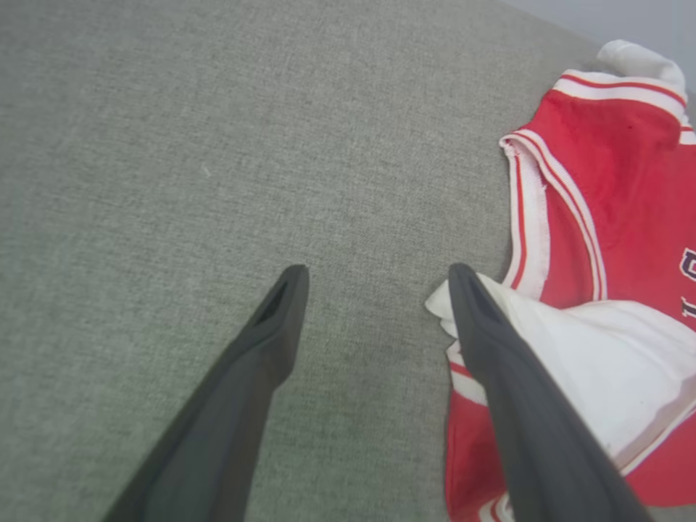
<question>How long would a straight line from point (434, 326) to the white sleeve located at (611, 362) be? (Unit: centimeters) Round it. Just the number.</question>
<answer>8</answer>
<question>Is the distance from the camera to point (512, 345) smaller than the distance from the camera to point (423, 475)?</question>
<answer>Yep.</answer>
<question>The white sleeve located at (611, 362) is it farther from camera than point (66, 89)?</question>
<answer>Nope.</answer>
<question>Checking: how far is point (383, 345) from my camera right now? (Unit: centimeters) Round it. Just the number.</question>
<answer>17</answer>
<question>Measure how far point (423, 475) and point (512, 345) are from each other. (Unit: centimeters) Round it. Just the number.</question>
<answer>11</answer>
<question>Next, the distance between point (111, 219) and point (447, 499). (Unit: centimeters) Round it. Just the number.</question>
<answer>19</answer>
<question>Point (447, 499) is how far from the camera? (Unit: centimeters) Round it. Just the number.</question>
<answer>15</answer>
